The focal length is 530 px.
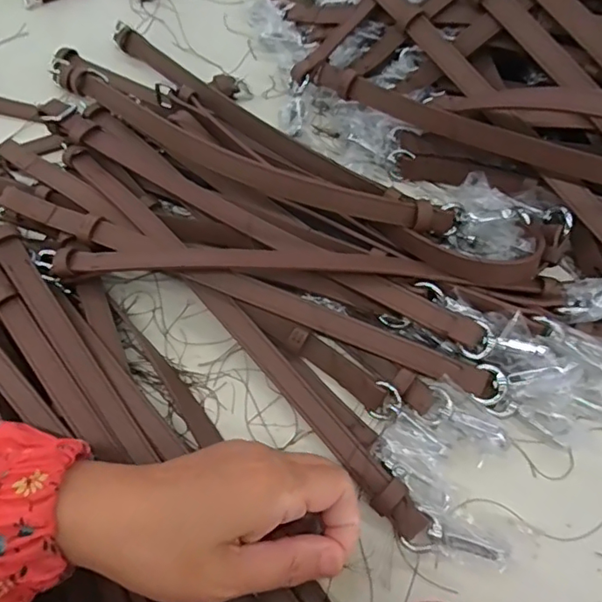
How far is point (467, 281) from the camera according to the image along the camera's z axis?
0.32 metres

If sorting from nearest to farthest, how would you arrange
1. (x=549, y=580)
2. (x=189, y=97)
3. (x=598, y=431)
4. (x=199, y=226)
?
(x=549, y=580)
(x=598, y=431)
(x=199, y=226)
(x=189, y=97)

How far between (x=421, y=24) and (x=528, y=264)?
0.608ft

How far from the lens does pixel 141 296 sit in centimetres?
36.0

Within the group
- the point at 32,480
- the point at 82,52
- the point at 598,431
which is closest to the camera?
the point at 32,480

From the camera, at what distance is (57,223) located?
1.147 ft

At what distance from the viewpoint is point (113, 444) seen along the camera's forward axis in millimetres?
299

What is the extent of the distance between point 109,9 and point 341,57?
9.17 inches

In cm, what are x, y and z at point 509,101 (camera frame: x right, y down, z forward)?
(12.7, -12.1, 32.2)

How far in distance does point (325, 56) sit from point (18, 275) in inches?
10.48

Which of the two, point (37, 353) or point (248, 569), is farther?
point (37, 353)

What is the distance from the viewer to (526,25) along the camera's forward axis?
13.51 inches

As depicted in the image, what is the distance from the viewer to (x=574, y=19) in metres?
0.33

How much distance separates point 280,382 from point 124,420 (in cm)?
9.3

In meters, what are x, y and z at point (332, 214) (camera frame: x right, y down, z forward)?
(0.020, -0.053, 0.327)

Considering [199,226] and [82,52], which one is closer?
[199,226]

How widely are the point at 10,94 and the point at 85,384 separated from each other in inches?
11.44

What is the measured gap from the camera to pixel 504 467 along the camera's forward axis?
30.2 centimetres

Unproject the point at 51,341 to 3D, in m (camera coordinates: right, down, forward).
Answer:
(-0.149, 0.024, 0.317)

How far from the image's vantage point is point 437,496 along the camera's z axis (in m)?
0.29

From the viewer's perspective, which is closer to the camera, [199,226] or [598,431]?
[598,431]

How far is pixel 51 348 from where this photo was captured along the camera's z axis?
0.32 m

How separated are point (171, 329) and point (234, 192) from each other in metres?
0.10
